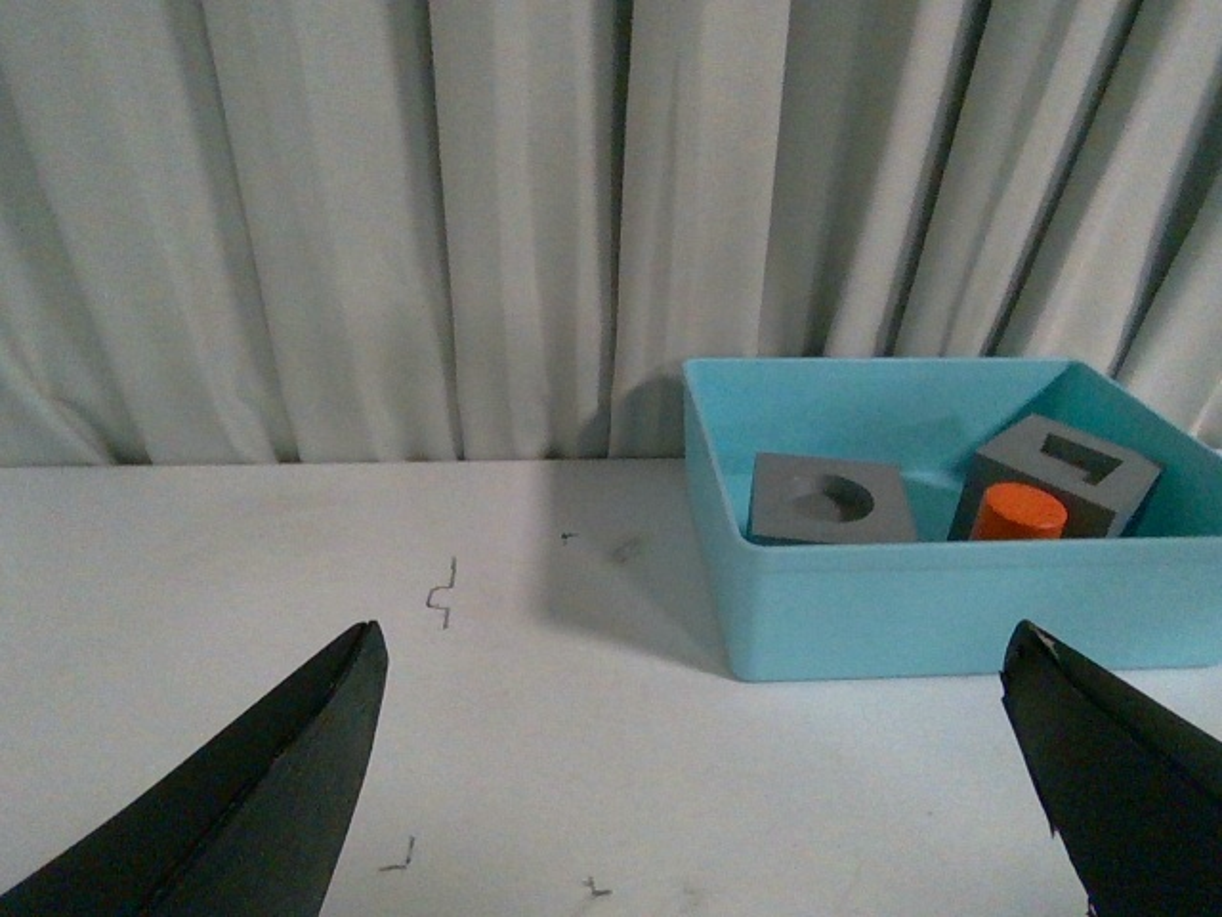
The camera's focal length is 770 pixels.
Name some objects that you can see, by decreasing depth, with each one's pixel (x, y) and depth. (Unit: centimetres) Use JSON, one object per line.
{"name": "gray block with hole", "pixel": [1102, 486], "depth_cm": 46.6}
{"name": "gray block with hole", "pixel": [795, 499], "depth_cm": 45.7}
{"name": "orange cylinder", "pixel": [1011, 511], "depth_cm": 43.9}

